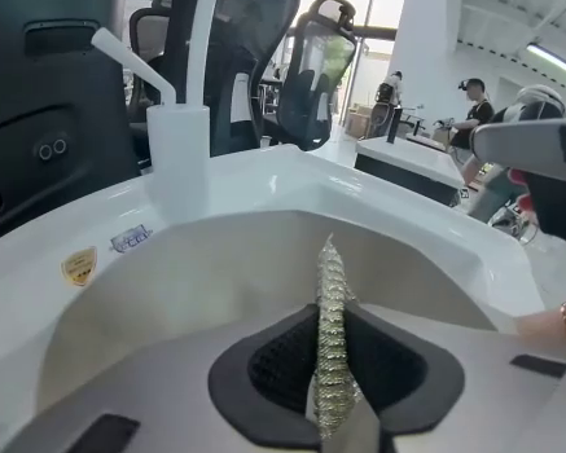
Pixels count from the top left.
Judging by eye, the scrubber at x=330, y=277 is 107 millimetres from the camera.
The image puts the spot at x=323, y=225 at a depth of 187 millimetres.
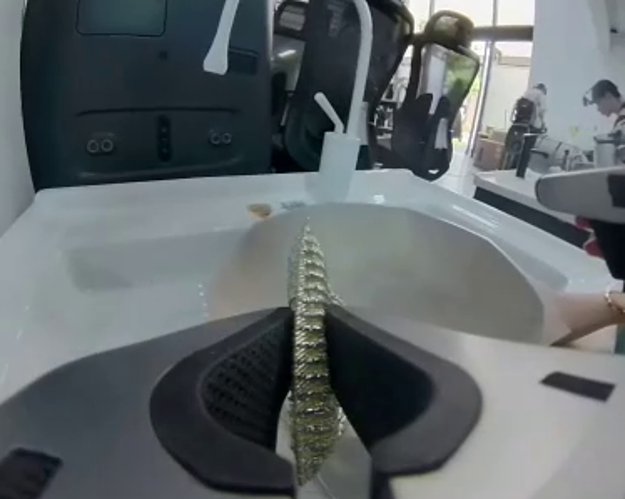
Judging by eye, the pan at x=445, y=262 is 309 millimetres from the camera.
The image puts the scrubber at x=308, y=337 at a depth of 106 millimetres.
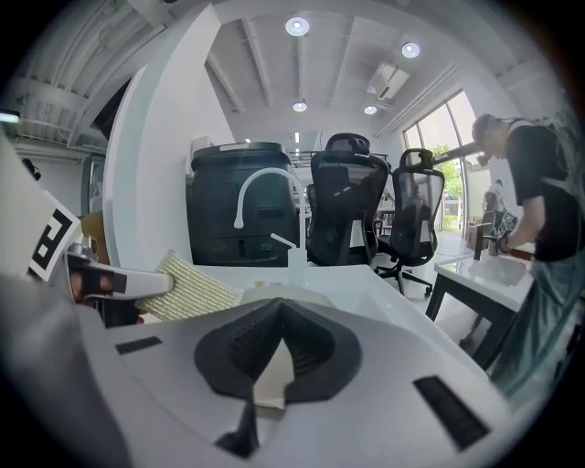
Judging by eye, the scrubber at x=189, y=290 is 155 millimetres from the camera.
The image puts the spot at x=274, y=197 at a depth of 617 millimetres.
